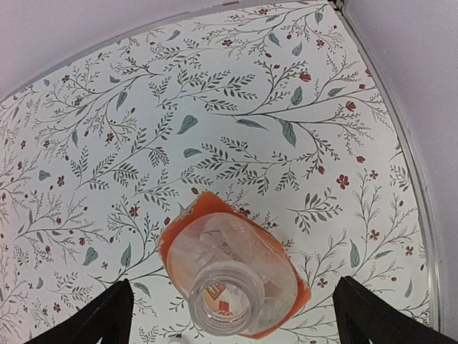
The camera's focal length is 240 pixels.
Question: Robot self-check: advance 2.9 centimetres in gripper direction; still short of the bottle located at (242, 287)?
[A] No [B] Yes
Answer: [A] No

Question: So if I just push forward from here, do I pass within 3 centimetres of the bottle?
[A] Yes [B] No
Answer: [A] Yes

